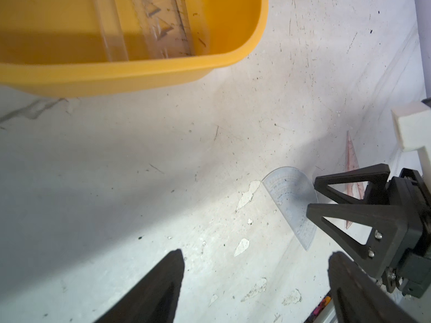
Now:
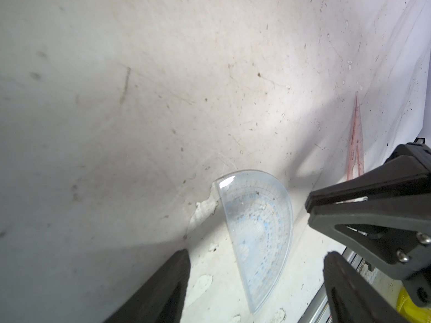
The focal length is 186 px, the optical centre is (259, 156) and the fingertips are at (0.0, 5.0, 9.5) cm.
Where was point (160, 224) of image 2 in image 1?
[225, 200]
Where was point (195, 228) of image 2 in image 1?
[241, 207]
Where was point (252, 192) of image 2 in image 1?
[273, 191]
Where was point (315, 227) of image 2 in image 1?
[309, 217]
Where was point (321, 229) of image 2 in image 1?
[313, 219]
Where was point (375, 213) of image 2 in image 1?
[342, 210]
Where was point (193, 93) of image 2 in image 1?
[242, 135]
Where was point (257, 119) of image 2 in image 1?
[275, 148]
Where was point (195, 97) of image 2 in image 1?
[243, 137]
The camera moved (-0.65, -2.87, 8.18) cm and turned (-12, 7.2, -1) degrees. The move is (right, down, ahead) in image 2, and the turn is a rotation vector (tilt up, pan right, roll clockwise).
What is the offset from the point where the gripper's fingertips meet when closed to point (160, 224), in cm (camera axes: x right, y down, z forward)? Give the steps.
In image 1: (225, 200)
Lens distortion: small
Without the rotation = (225, 200) rotated by (12, -7.2, 1) degrees = (201, 160)
Disparity in y = 160 − 224 = -64 px
Pixels from centre = 160 − 156 = 4 px
Depth = (focal length × move down − pixels from centre × move ahead) ÷ disparity = (186 × (-2.87) − 4 × 8.18) ÷ (-64) = (-533.82 − 32.72) ÷ (-64) = -566.54 ÷ (-64) = 8.9 cm
Right of the camera ≈ -4.7 cm
Down from the camera ≈ 3.0 cm
From the fingertips = (right, down, depth) − fingertips = (-4.7, 3.0, 8.9) − (0.0, 5.0, 9.5) = (-4.7, -2.0, -0.6) cm
Between the fingers? no
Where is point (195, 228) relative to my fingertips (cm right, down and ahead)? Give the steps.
In image 1: (241, 207)
Lens distortion: small
Without the rotation = (241, 207) rotated by (12, -7.2, 1) degrees = (217, 167)
Disparity in y = 167 − 228 = -61 px
Pixels from centre = 167 − 156 = 11 px
Depth = (focal length × move down − pixels from centre × move ahead) ÷ disparity = (186 × (-2.87) − 11 × 8.18) ÷ (-61) = (-533.82 − 89.98) ÷ (-61) = -623.8 ÷ (-61) = 10.2 cm
Right of the camera ≈ -3.5 cm
Down from the camera ≈ 3.7 cm
From the fingertips = (right, down, depth) − fingertips = (-3.5, 3.7, 10.2) − (0.0, 5.0, 9.5) = (-3.5, -1.3, 0.7) cm
Between the fingers? maybe
